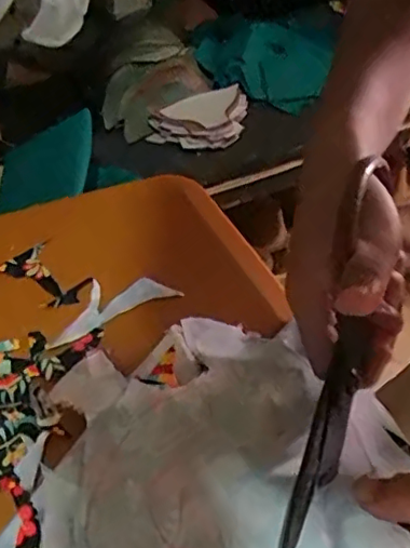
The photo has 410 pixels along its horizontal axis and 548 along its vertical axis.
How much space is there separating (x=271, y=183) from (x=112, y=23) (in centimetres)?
31.3

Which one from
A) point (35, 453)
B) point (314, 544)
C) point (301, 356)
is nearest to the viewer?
point (314, 544)

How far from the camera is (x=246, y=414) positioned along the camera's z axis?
334 mm

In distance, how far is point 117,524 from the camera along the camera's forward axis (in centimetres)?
29.5

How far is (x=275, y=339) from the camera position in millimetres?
370

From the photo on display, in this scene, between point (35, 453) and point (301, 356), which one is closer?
point (35, 453)

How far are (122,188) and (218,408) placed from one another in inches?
7.96

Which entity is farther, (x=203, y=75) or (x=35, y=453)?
(x=203, y=75)

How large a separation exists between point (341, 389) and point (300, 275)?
0.064 metres

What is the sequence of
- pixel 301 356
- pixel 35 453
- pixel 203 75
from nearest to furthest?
1. pixel 35 453
2. pixel 301 356
3. pixel 203 75

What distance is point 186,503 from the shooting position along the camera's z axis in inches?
11.56

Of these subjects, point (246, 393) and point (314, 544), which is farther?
point (246, 393)

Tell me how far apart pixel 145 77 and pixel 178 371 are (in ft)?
1.306

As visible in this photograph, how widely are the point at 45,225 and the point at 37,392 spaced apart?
0.440 feet

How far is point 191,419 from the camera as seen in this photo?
0.324 metres

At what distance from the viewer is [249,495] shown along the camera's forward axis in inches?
11.20

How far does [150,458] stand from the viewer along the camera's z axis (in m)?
0.309

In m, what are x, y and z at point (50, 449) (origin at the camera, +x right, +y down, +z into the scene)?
(-0.084, 0.095, 0.332)

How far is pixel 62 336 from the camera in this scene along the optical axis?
1.255 ft

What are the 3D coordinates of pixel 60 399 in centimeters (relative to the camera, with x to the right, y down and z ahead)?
(-8.3, 7.2, 35.2)

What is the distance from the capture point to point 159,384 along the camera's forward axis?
1.148ft

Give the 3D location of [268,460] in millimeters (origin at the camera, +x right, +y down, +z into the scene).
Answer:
(30, 91, 309)

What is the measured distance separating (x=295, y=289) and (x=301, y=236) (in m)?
0.028
